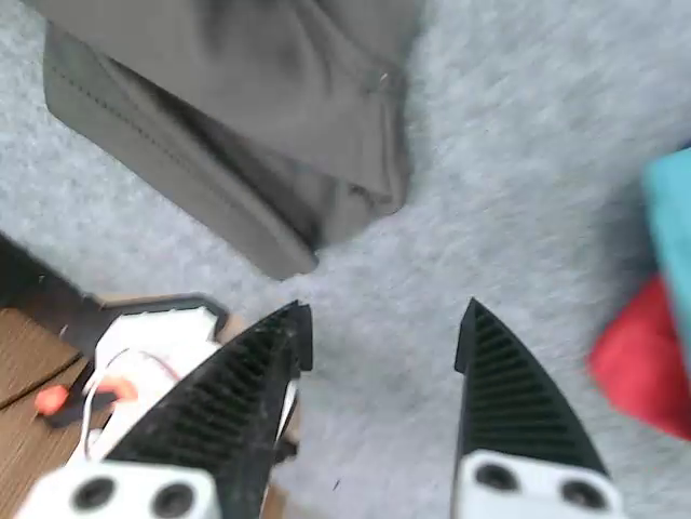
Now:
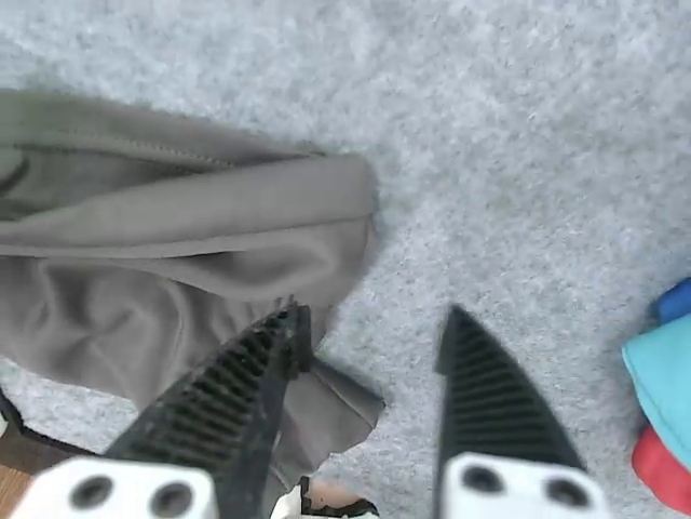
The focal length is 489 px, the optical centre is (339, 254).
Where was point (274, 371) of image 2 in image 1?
on the gripper
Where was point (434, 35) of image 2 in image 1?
out of view
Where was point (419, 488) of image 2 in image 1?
[347, 352]
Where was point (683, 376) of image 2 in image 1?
out of view
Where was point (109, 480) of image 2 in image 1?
on the gripper
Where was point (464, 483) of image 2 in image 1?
on the gripper
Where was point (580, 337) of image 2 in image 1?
[584, 179]
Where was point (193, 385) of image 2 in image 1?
on the gripper
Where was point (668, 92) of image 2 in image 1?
out of view
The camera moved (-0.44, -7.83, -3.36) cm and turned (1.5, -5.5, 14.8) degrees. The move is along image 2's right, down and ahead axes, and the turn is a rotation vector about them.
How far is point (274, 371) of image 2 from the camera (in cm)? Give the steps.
In image 1: it moves with the camera, so can't triangulate
Depth by eye ≈ 10.9 cm
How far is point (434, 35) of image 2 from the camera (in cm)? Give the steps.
In image 1: out of view, so can't triangulate
Depth by eye ≈ 13.8 cm
